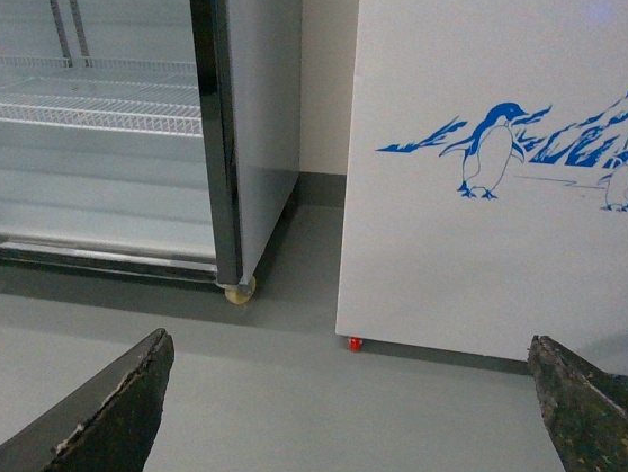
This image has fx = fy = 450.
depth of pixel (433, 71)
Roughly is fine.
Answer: About 54 cm
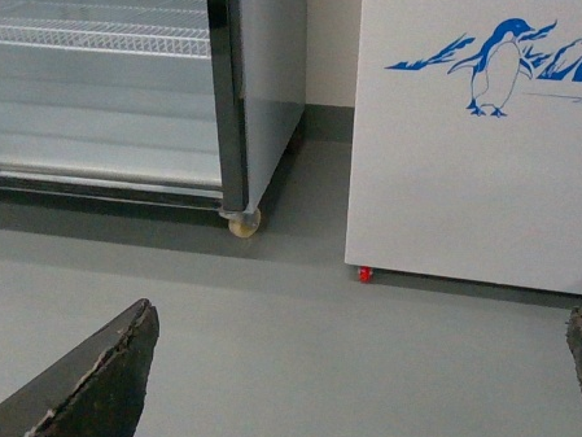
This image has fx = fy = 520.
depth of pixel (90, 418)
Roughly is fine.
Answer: About 8 cm
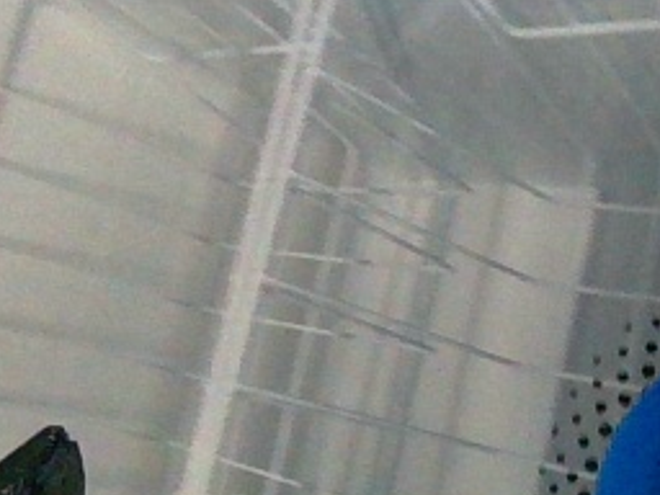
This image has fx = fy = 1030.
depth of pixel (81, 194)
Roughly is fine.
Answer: About 55 cm
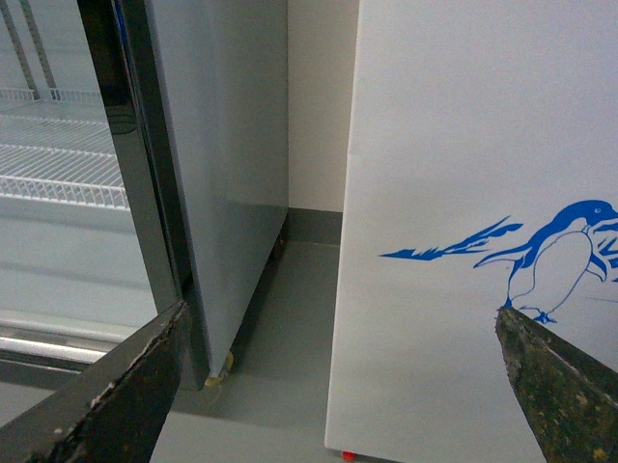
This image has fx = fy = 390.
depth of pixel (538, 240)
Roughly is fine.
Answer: About 30 cm
